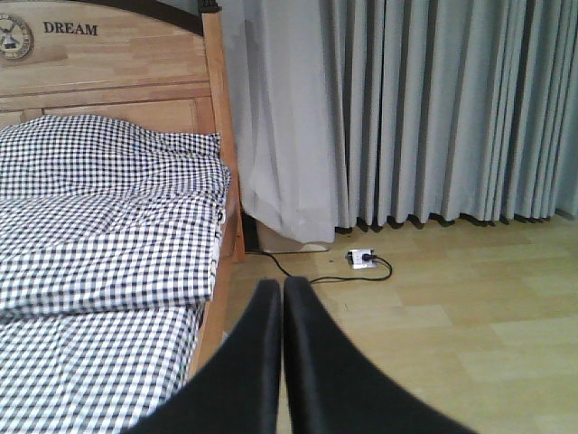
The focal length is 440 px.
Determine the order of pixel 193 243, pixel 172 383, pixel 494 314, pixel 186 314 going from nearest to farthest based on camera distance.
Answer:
pixel 172 383, pixel 186 314, pixel 193 243, pixel 494 314

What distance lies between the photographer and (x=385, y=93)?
1.939 meters

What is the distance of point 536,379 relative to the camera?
4.339 ft

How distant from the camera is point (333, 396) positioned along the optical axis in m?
0.068

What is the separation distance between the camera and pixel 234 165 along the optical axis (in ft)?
5.993

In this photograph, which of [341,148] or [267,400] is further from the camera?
[341,148]

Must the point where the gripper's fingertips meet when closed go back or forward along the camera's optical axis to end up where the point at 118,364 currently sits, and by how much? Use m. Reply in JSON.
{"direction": "forward", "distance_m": 0.658}

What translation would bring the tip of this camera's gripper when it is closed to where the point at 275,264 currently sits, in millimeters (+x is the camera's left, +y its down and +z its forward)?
(25, 259, 1841)

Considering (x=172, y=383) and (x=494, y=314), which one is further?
(x=494, y=314)

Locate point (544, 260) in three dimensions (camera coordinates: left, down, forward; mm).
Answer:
(-1098, 261, 1898)

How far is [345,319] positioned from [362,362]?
1.597m

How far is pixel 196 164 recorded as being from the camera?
1591mm

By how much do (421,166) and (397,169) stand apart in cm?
10.9

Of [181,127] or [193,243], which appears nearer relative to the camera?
[193,243]

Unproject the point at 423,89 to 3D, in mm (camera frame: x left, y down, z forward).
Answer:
(-632, -482, 2008)

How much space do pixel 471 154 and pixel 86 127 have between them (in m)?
1.648

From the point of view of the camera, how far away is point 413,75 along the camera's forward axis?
6.385 feet

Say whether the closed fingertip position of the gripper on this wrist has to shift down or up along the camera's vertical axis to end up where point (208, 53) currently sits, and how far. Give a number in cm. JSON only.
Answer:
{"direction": "up", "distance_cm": 56.2}

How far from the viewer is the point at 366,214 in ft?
7.096

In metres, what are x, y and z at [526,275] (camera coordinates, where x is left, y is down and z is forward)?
(-0.977, 0.306, 1.805)

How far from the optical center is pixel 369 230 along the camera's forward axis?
222.4 cm

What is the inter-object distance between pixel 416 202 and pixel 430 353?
2.981ft

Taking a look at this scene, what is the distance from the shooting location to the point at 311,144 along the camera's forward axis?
1884mm

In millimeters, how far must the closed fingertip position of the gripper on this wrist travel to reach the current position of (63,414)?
721

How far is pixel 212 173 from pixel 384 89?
86.8cm

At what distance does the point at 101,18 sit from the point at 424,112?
1.372 meters

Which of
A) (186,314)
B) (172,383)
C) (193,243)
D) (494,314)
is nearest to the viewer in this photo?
(172,383)
